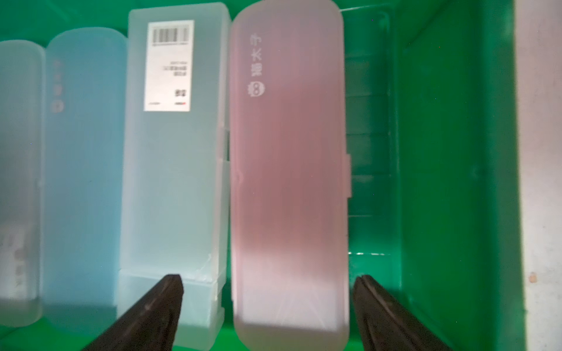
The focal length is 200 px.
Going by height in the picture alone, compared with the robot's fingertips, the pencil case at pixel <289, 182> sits higher.
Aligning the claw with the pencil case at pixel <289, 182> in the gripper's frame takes 9 mm right and 27 mm up.
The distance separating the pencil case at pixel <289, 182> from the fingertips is 58 mm.
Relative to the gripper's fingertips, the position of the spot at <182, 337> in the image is lower.
